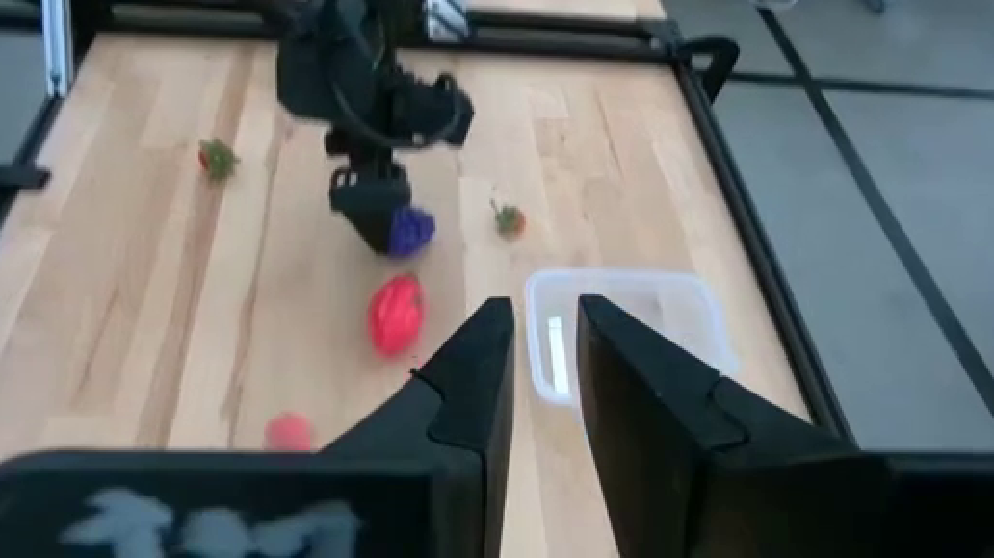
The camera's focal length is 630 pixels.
Question: The red tomato at column 395, row 306: still ahead of the fingertips after they advance 49 cm in the direction they face?
A. Yes
B. No
Answer: B

Question: What's the horizontal offset of the red tomato at column 395, row 306 from the tool tip in this view?
A. 8.3 cm to the left
B. 8.3 cm to the right
Answer: A

